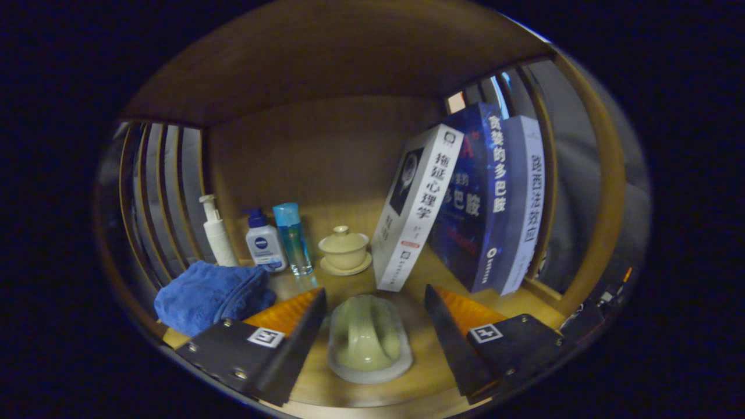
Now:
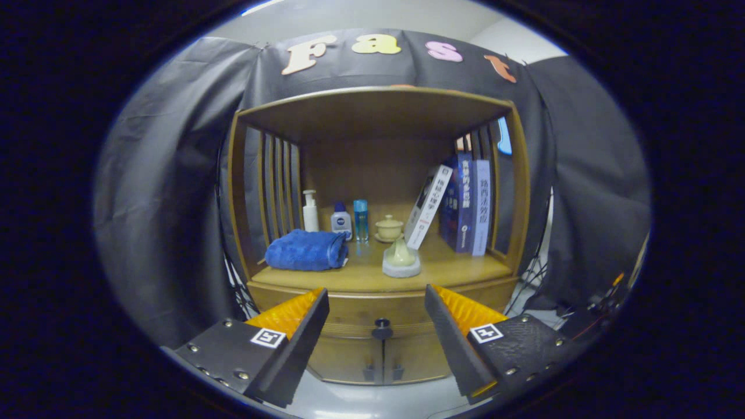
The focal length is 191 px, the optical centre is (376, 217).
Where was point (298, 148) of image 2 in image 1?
[200, 131]
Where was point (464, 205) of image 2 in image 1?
[496, 207]
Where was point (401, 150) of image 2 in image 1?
[357, 113]
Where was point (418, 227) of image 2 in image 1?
[399, 254]
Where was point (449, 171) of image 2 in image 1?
[458, 137]
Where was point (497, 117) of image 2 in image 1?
[535, 60]
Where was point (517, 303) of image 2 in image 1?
hidden
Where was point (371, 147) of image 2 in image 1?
[307, 112]
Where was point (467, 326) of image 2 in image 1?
on the gripper
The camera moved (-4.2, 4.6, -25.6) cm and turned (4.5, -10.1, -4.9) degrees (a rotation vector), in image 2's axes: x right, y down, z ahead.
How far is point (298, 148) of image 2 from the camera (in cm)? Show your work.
In image 1: (200, 131)
Lens distortion: too large to triangulate
Estimated depth ≈ 56.2 cm
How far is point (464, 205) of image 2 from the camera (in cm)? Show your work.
In image 1: (496, 207)
Lens distortion: too large to triangulate
Estimated depth ≈ 41.0 cm
